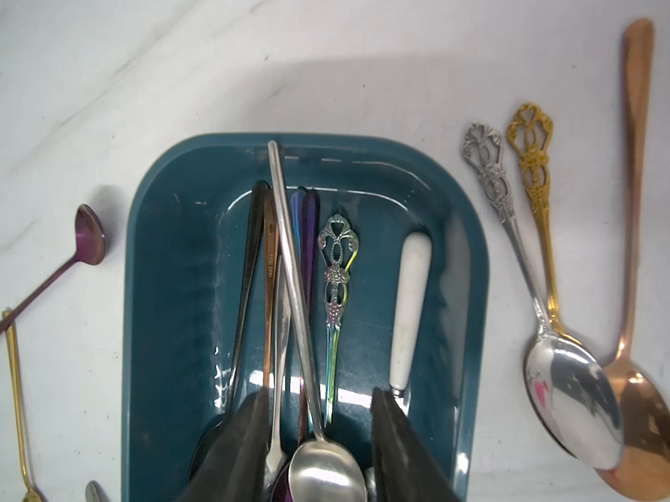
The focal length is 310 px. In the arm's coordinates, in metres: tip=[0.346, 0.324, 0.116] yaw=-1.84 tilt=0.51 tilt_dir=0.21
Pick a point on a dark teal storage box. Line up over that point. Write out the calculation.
Dark teal storage box: pixel (158, 291)
Going straight down, the gripper lands at: (361, 319)
Offset right in the image ≈ -0.105 m
Offset up in the image ≈ 0.019 m
Image right, in the arm's axes = (cos(yaw), sin(yaw)) = (cos(-1.84), sin(-1.84)) = (-0.266, -0.964)
Image up, in the arm's axes = (-sin(yaw), cos(yaw)) = (0.964, -0.266)
Move = offset right · image right + offset up · image up = -0.105 · (-0.266, -0.964) + 0.019 · (0.964, -0.266) = (0.046, 0.096) m
Goal = tip + move = (0.346, 0.324) + (0.046, 0.096) = (0.392, 0.420) m
Distance to move = √(0.046² + 0.096²) = 0.106 m
Lined up to begin with (within 0.02 m)? 0.106 ≥ 0.02, so no
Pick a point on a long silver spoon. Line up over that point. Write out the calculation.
Long silver spoon: pixel (296, 291)
Going straight down, the gripper lands at: (361, 319)
Offset right in the image ≈ -0.028 m
Offset up in the image ≈ 0.021 m
Image right, in the arm's axes = (cos(yaw), sin(yaw)) = (cos(-1.84), sin(-1.84)) = (-0.266, -0.964)
Image up, in the arm's axes = (-sin(yaw), cos(yaw)) = (0.964, -0.266)
Move = offset right · image right + offset up · image up = -0.028 · (-0.266, -0.964) + 0.021 · (0.964, -0.266) = (0.028, 0.021) m
Goal = tip + move = (0.346, 0.324) + (0.028, 0.021) = (0.374, 0.345) m
Distance to move = √(0.028² + 0.021²) = 0.035 m
Lined up to begin with (within 0.02 m)? 0.035 ≥ 0.02, so no
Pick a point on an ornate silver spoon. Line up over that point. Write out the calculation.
Ornate silver spoon: pixel (557, 363)
Going straight down, the gripper lands at: (361, 319)
Offset right in the image ≈ 0.101 m
Offset up in the image ≈ -0.012 m
Image right, in the arm's axes = (cos(yaw), sin(yaw)) = (cos(-1.84), sin(-1.84)) = (-0.266, -0.964)
Image up, in the arm's axes = (-sin(yaw), cos(yaw)) = (0.964, -0.266)
Move = offset right · image right + offset up · image up = 0.101 · (-0.266, -0.964) + (-0.012) · (0.964, -0.266) = (-0.038, -0.094) m
Goal = tip + move = (0.346, 0.324) + (-0.038, -0.094) = (0.308, 0.230) m
Distance to move = √((-0.038)² + (-0.094)²) = 0.101 m
Lined up to begin with (within 0.02 m)? 0.101 ≥ 0.02, so no
